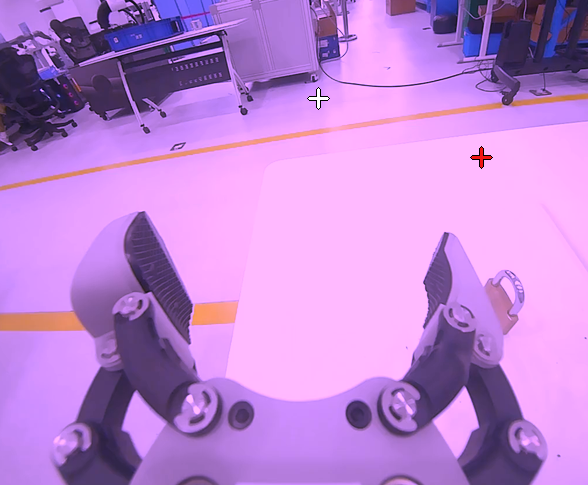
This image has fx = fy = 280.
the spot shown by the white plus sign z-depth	254 cm.
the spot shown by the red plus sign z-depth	43 cm.
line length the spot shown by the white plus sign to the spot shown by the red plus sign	245 cm.
